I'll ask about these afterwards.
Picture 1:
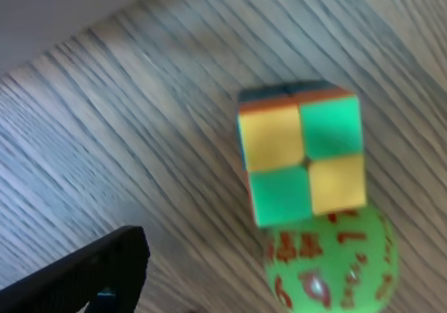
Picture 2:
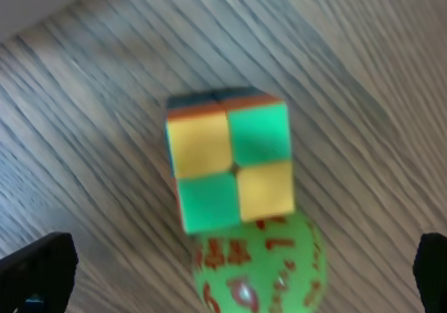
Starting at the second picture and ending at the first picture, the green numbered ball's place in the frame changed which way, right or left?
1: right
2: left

1

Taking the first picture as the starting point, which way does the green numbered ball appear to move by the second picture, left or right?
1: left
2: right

1

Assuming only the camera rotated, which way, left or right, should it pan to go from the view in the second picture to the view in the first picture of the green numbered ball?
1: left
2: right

1

